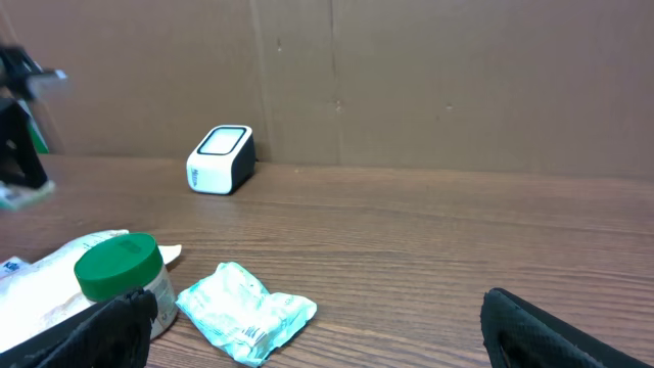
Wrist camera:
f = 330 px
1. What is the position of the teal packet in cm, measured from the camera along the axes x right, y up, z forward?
(-6.9, -12.2, 29.6)
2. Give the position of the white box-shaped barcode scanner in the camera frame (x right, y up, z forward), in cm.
(-17.2, 3.8, 55.6)
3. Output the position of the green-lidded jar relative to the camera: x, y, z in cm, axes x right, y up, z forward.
(-17.2, -7.1, 27.8)
